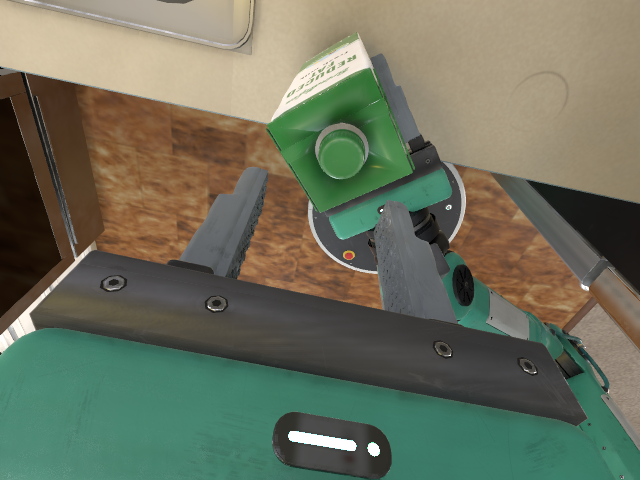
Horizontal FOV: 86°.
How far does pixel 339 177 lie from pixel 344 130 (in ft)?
0.085

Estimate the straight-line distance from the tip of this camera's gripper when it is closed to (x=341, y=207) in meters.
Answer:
0.154

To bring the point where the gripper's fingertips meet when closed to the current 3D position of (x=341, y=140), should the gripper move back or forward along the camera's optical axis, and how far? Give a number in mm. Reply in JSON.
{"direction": "forward", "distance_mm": 21}

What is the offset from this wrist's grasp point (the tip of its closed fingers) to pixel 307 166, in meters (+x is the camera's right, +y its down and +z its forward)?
(-0.010, -0.027, 0.047)

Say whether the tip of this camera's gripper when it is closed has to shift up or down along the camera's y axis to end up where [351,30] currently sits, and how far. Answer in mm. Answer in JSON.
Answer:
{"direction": "up", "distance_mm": 217}

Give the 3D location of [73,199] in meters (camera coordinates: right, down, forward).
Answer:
(-0.989, -0.162, 1.372)

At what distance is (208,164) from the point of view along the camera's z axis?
147.6 cm

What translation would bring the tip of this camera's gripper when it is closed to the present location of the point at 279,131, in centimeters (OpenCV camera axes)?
(-2.5, -4.5, 3.5)

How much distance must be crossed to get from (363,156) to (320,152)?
0.024 metres

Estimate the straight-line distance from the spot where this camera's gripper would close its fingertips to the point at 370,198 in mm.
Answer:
152

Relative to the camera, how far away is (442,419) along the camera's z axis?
0.062 m

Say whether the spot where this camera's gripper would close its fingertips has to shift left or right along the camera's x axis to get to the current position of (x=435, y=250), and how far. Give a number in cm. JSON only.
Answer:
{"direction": "right", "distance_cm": 8.1}

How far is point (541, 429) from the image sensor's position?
2.57 inches

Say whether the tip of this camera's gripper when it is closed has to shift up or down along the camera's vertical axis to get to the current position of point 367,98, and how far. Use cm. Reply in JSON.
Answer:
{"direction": "up", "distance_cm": 5.9}

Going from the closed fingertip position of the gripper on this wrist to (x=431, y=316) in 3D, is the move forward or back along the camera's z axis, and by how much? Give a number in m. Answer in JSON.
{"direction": "back", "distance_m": 0.062}

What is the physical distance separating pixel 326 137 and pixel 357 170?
0.025 meters

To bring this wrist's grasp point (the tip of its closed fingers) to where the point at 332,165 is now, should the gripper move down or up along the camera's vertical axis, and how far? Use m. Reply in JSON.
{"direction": "up", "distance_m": 0.025}

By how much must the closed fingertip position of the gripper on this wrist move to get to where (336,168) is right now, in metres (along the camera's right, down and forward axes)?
(0.008, -0.023, 0.031)

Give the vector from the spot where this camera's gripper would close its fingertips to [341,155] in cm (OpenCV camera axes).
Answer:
(1.0, -2.9, 2.7)

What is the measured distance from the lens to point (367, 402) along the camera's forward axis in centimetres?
6.1
